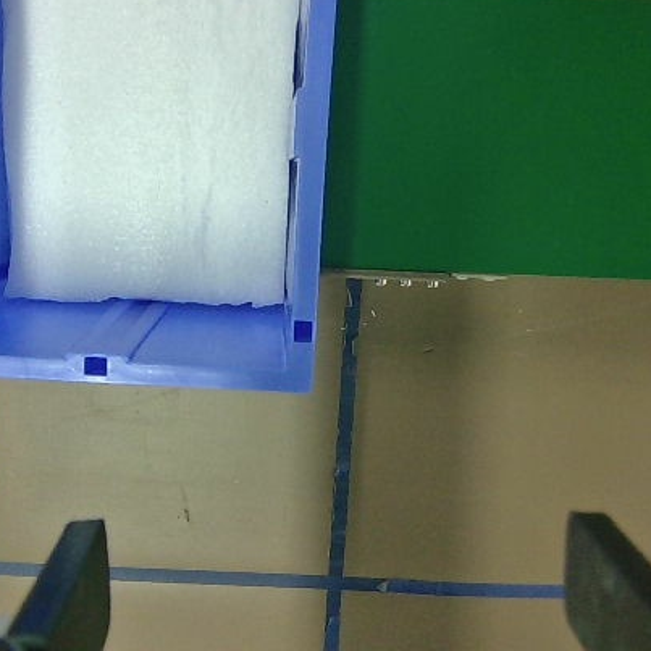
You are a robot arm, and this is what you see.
Operator: left/right distance from the fingertips to the green conveyor belt
Reply in plain English.
Robot: 0.143 m to the right, more or less.
Operator: Is the green conveyor belt still farther away than 0.2 m along the line the tool tip is pointing?
Robot: yes
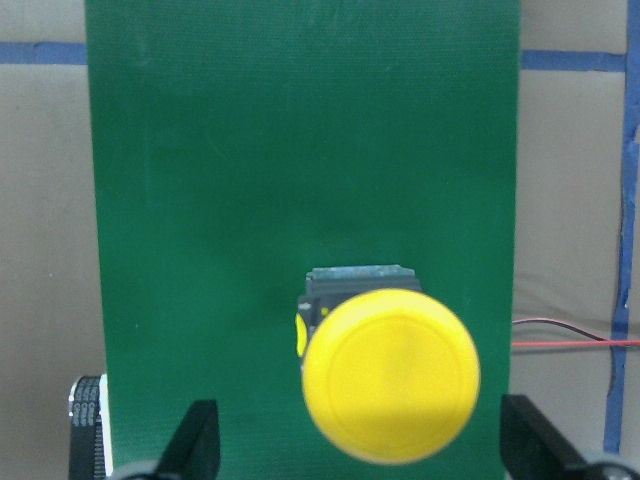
Operator: left/right distance from the fingertips to the green conveyor belt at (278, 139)
Reply in plain English.
Robot: 0.027 m to the left, more or less.
Operator: Is the green conveyor belt still farther away than 0.03 m along the line the tool tip is pointing?
Robot: no
